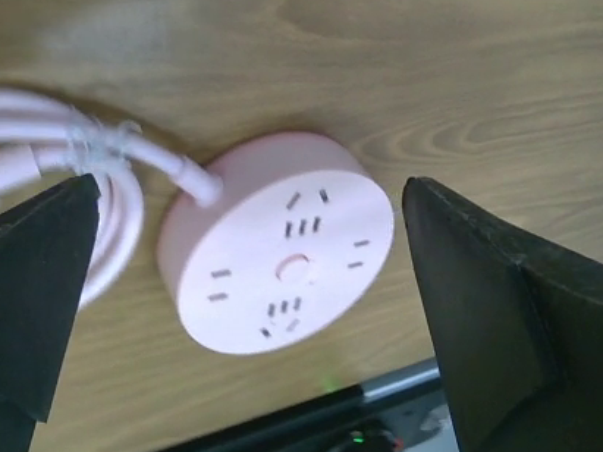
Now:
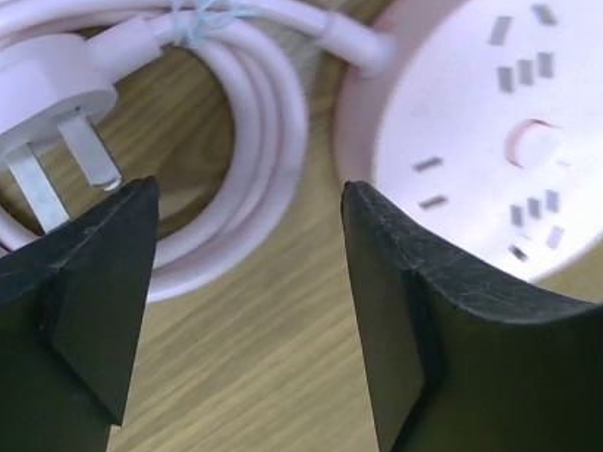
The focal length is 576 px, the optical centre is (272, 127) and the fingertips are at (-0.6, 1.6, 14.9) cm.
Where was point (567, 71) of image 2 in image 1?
[328, 229]
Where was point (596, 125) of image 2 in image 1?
[339, 262]
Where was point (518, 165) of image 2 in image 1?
[282, 280]
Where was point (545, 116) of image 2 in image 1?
[307, 253]
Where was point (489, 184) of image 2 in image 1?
[259, 289]
